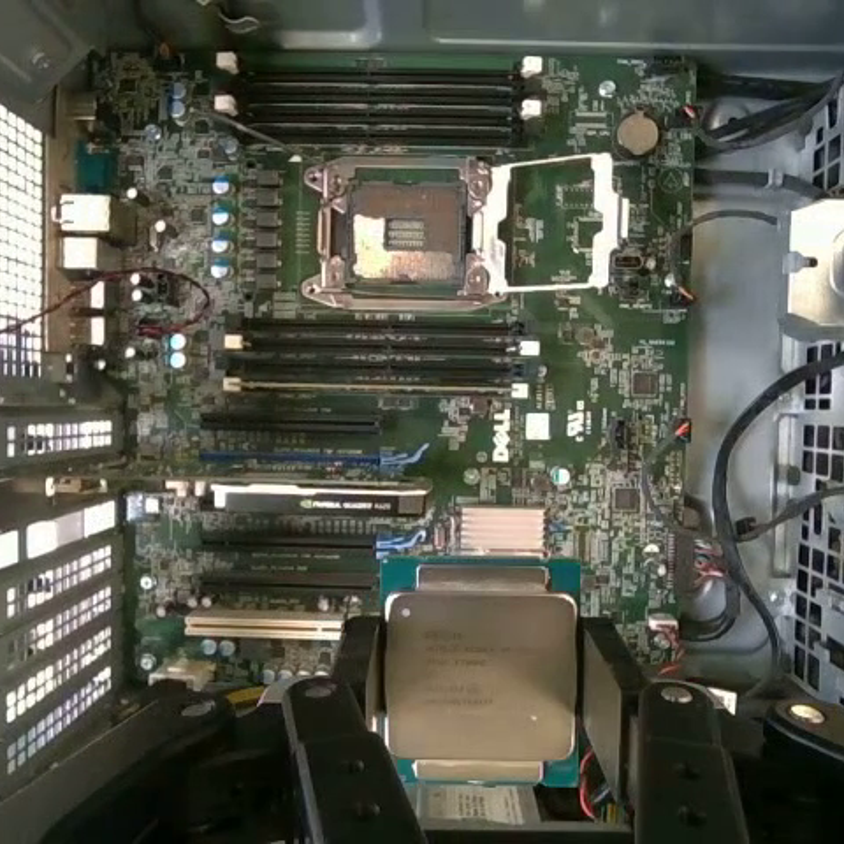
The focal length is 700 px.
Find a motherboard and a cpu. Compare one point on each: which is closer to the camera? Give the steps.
Motherboard: pixel (567, 442), depth ≈ 35.3 cm
Cpu: pixel (482, 679), depth ≈ 15.5 cm
Comparison: 15.5 < 35.3
Closer: cpu
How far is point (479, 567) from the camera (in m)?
0.16
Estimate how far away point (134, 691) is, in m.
0.36
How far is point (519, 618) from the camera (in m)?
0.15
